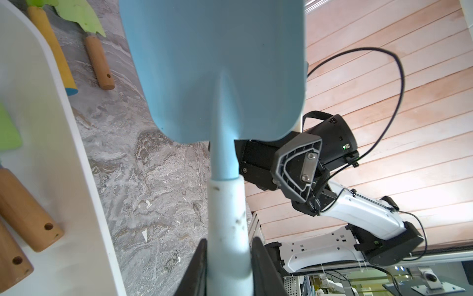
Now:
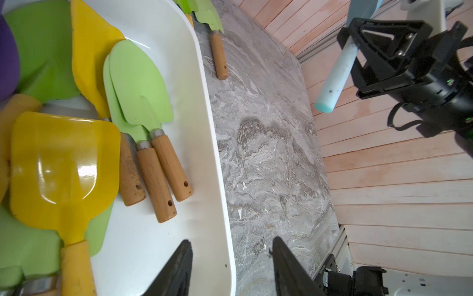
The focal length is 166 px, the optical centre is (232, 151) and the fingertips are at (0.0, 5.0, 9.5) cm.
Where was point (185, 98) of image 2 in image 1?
[40, 118]
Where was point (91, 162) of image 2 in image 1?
out of view
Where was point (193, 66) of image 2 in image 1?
[46, 77]
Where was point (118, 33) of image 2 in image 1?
out of view
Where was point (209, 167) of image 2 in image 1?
[83, 200]
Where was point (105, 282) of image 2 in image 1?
out of view
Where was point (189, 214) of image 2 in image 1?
[60, 262]
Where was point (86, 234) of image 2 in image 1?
out of view
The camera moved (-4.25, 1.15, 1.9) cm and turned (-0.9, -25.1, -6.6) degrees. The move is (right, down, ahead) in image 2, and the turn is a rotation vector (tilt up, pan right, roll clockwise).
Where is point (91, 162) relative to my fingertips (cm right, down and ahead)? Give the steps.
In image 1: out of view, so can't triangulate
Depth by eye ≈ 14.7 cm
Right of the camera = (x - centre x) · depth / focal length = (91 - 232) · 14.7 / 166 = -12.5 cm
Down from the camera = (y - centre y) · depth / focal length = (162 - 151) · 14.7 / 166 = 1.0 cm
Offset = (right, down, depth) - fingertips = (-12.5, 1.0, 14.7) - (0.0, 5.0, 9.5) = (-12.5, -4.0, 5.2) cm
Would the fingertips close on that exact spot? no
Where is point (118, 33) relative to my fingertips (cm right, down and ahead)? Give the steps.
In image 1: out of view, so can't triangulate
Depth by eye ≈ 18.9 cm
Right of the camera ≈ -13.0 cm
Down from the camera ≈ -12.6 cm
Offset = (right, down, depth) - fingertips = (-13.0, -12.6, 18.9) - (0.0, 5.0, 9.5) = (-13.0, -17.6, 9.4) cm
Would the fingertips close on that exact spot? no
